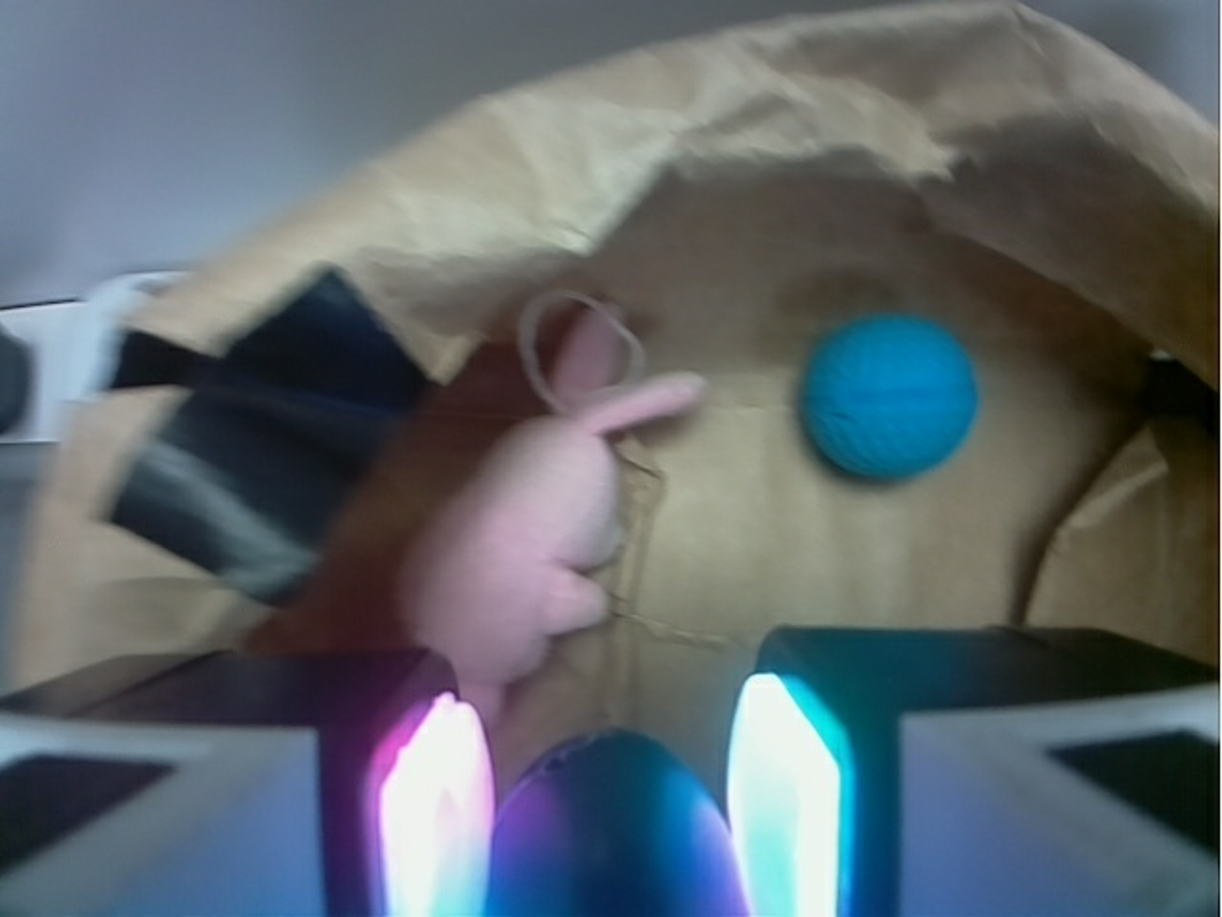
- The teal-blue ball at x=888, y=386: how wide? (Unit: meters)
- approx. 0.038 m
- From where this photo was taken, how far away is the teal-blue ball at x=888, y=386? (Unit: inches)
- approx. 5.4 in
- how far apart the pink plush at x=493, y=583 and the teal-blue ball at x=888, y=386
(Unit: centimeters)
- approx. 9.7 cm
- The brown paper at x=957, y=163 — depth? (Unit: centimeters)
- approx. 9.3 cm
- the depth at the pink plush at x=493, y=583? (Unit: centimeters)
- approx. 13.8 cm
